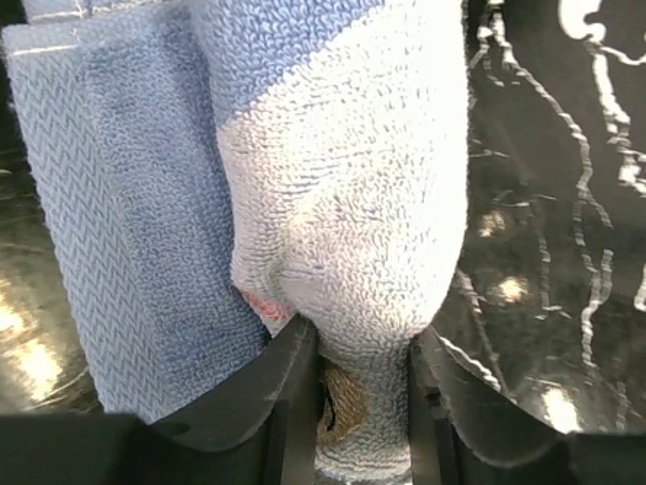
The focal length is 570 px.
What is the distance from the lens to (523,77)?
0.178m

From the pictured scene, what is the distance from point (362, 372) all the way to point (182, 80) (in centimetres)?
7.4

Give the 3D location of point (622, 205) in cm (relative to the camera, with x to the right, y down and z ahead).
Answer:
(10.8, -1.4, 19.5)

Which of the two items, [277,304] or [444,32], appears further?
[277,304]

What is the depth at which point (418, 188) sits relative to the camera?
0.359ft

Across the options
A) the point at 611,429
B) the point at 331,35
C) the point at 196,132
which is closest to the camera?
the point at 331,35

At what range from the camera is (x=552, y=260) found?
189 mm

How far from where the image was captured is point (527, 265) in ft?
0.612

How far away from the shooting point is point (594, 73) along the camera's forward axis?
0.609ft

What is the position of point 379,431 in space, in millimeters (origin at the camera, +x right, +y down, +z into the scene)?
(13, 45, 131)

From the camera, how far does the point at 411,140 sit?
0.348 ft

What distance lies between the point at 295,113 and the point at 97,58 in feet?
0.160

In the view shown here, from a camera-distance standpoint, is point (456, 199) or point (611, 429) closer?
point (456, 199)

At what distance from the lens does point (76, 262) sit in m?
0.127

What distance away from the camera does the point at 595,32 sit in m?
0.184

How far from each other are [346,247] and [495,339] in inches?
3.74

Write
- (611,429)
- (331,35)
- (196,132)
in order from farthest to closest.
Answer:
(611,429) → (196,132) → (331,35)

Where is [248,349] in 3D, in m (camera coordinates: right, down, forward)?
(-0.017, 0.025, 0.135)

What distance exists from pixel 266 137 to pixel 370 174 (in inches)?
0.82

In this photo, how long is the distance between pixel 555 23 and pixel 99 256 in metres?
0.153

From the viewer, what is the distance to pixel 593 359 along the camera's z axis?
20.0cm

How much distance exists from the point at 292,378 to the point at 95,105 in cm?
7.3

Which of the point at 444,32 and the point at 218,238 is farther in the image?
the point at 218,238
